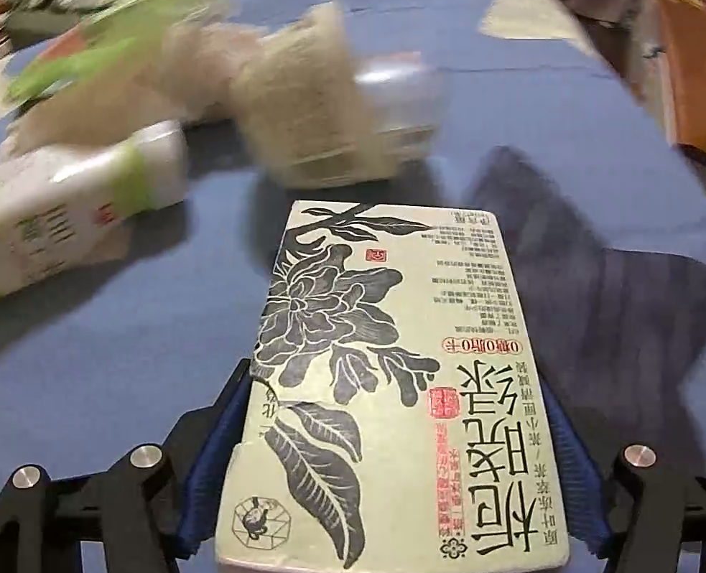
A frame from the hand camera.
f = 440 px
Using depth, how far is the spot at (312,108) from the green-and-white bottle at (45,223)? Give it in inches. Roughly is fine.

5

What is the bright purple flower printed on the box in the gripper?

The flower on the box isn't purple; it is printed in black or dark grey on a cream background.

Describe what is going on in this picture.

A gripper with dark jaws and blue pads is holding a cream-coloured box with a floral print and Chinese writing over a blue surface. Behind it are several blurred items, including a white bottle with green markings lying on its side and a beige object. A dark shadow falls across the surface on the right.

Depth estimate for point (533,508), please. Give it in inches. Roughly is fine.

3

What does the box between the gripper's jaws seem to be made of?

Printed cardboard or paperboard

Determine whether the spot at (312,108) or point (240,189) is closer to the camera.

spot at (312,108)

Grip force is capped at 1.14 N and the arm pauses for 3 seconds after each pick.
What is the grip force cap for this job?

The grip force is capped at 1.14 N.

